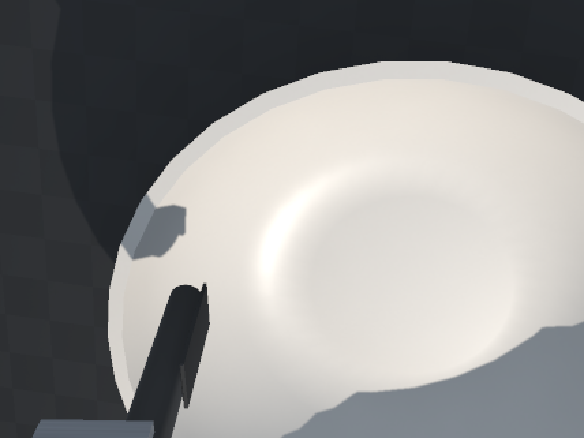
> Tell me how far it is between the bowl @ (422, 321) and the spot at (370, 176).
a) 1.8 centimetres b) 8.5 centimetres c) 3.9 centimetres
c) 3.9 centimetres
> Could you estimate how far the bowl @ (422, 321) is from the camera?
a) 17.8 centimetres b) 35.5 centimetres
a) 17.8 centimetres
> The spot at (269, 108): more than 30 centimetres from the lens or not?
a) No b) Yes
a) No
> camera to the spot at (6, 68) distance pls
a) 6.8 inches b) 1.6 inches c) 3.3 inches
a) 6.8 inches
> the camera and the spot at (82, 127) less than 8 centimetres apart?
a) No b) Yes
a) No
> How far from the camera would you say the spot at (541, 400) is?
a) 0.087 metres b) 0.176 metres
b) 0.176 metres
